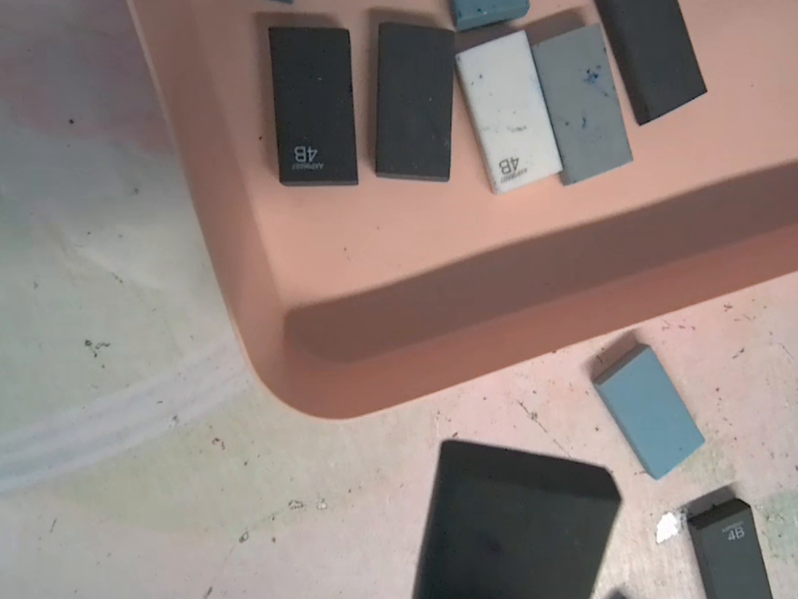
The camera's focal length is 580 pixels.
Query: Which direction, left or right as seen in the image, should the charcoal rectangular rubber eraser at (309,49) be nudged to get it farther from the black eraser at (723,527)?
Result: left
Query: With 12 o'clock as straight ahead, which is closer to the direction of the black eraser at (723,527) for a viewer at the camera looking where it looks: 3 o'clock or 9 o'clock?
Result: 3 o'clock
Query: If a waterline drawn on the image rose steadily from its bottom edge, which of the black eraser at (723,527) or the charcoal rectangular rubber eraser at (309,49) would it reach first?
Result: the black eraser
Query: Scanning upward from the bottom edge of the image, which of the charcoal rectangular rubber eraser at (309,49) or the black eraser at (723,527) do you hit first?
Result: the black eraser
